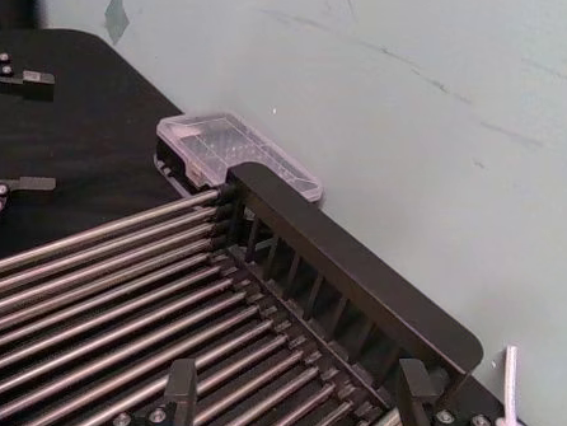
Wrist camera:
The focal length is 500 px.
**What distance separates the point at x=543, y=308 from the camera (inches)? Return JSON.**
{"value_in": 13.0}

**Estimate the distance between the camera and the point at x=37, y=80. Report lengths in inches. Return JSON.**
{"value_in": 12.2}

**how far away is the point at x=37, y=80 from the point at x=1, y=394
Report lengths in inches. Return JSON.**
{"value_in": 7.4}

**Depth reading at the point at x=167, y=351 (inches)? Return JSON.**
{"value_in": 12.8}

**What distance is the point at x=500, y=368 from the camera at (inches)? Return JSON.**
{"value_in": 14.4}

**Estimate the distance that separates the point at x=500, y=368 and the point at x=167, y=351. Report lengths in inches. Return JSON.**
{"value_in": 9.5}

